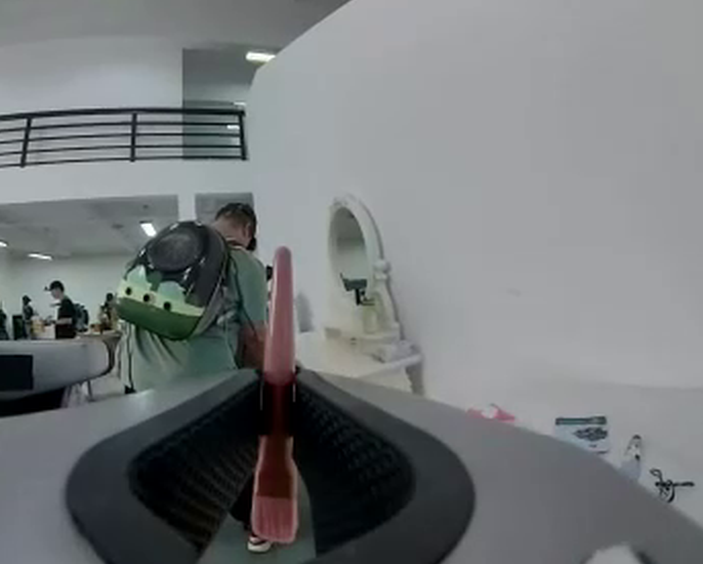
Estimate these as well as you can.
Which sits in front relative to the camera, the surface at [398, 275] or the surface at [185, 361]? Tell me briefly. Pretty sure it's the surface at [185, 361].
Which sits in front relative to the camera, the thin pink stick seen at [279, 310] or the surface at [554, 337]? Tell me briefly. Pretty sure it's the thin pink stick seen at [279, 310].
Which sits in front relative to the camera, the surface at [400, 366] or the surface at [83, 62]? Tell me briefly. Pretty sure it's the surface at [400, 366].
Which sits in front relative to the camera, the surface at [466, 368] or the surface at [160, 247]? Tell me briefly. Pretty sure it's the surface at [160, 247].
